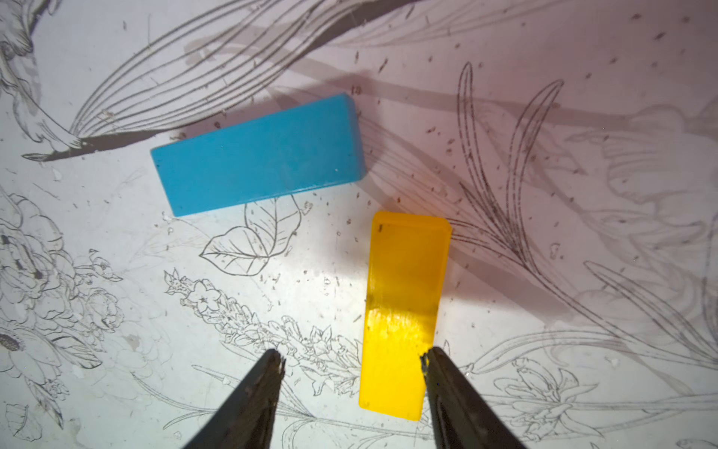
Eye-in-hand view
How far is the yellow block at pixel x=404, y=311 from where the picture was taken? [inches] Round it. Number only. 4
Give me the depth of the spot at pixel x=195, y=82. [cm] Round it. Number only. 11
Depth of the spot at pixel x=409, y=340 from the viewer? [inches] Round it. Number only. 4
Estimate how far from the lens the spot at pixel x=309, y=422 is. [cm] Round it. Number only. 15
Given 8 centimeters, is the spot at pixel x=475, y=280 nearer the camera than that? Nope.
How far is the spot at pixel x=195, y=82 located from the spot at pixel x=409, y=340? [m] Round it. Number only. 0.14
